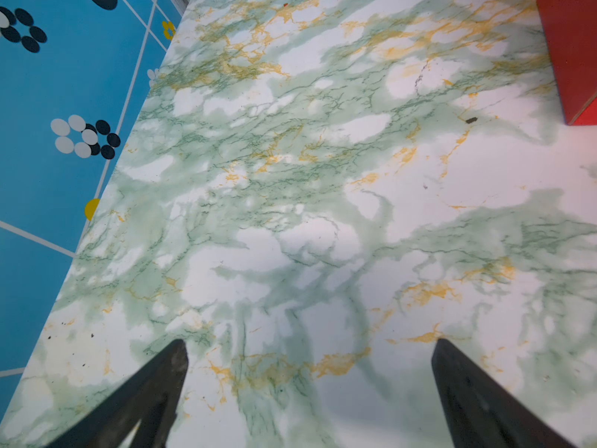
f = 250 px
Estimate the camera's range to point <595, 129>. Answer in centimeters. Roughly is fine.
about 15cm
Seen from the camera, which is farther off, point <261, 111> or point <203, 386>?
point <261, 111>
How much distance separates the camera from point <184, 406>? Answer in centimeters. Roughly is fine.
about 17cm
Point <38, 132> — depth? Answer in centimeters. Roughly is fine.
about 26cm
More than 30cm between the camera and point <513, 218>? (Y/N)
N
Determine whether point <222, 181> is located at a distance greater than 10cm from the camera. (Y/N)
Y
